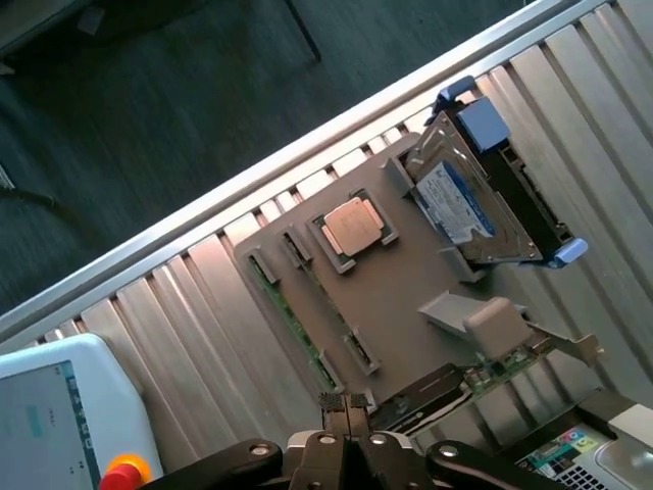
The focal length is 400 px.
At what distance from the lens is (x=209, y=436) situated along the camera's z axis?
1.222 ft

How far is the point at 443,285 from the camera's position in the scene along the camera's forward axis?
0.368 metres

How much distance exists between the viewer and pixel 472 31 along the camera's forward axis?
1.260 metres

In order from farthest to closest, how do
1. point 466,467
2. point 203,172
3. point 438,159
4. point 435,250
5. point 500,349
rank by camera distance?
point 203,172
point 435,250
point 438,159
point 500,349
point 466,467

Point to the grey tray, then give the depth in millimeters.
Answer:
(408,307), 367 millimeters

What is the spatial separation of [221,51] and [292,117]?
31.5cm

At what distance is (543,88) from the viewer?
385 mm

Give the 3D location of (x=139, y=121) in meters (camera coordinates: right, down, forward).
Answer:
(-0.583, -0.400, 1.248)

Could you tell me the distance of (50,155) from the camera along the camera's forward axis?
124.4 cm

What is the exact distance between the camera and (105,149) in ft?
4.075

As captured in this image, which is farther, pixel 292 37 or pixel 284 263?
pixel 292 37

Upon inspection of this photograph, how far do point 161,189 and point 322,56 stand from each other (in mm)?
651

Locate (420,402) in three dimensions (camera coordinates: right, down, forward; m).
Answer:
(0.071, 0.114, 0.299)

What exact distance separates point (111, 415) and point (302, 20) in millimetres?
1281

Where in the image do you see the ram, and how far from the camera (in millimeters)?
[295,326], 350 millimeters

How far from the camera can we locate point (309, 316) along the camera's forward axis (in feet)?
1.209

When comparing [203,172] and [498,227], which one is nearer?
[498,227]

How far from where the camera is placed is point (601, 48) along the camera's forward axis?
1.269 ft

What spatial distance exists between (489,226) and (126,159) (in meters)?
1.249
